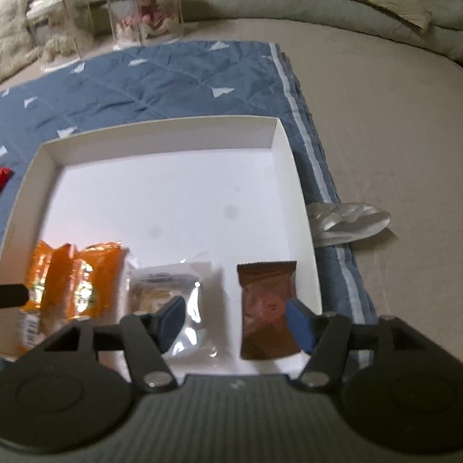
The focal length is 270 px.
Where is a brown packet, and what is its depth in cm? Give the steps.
Position in the image: (266, 306)
Edges: (266, 262), (270, 360)
Span in the image = √((270 - 266)² + (360 - 262)²) = 98 px
Physical span ≈ 9.0 cm
Distance = focal length · physical span / span in the image = 270 · 9.0 / 98 = 24.8 cm
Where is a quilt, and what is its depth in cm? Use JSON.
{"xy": [165, 78], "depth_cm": 39.8}
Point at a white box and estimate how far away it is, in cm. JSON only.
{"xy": [173, 135], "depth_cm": 29.9}
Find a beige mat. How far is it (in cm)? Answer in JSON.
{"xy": [415, 142], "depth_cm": 37.9}
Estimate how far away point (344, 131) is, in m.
0.37
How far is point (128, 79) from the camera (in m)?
0.40
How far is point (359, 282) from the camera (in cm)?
25.3
